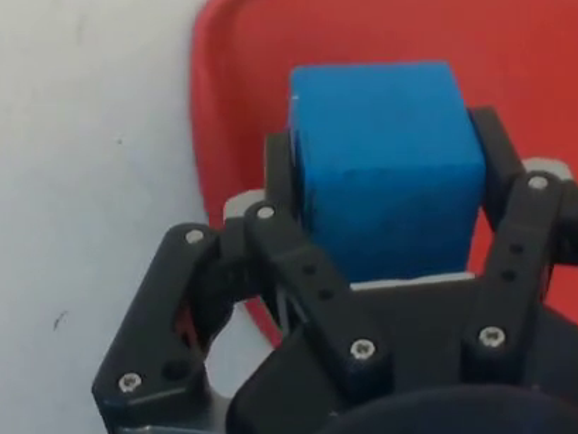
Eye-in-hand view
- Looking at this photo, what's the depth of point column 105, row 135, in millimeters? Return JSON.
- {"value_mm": 416}
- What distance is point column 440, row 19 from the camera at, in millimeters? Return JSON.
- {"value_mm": 381}
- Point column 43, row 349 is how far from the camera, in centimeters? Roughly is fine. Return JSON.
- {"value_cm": 49}
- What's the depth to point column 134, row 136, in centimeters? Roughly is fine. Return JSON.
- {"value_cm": 42}
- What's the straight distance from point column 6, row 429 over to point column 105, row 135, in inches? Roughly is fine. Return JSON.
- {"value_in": 9}
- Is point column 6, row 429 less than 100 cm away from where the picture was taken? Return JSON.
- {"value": true}
